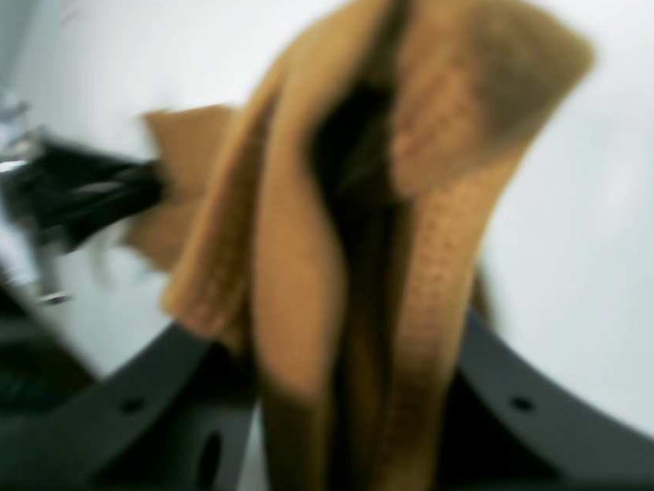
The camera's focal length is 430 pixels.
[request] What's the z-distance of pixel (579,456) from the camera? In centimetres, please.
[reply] 5.0 centimetres
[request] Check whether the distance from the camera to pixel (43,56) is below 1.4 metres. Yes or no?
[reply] Yes
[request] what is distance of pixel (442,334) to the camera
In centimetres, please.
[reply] 7.4 centimetres
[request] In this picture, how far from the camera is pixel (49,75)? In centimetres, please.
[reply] 65.7 centimetres
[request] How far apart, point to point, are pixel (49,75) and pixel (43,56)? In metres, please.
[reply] 0.060 metres
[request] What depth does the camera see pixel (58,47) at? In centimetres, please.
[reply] 66.0 centimetres
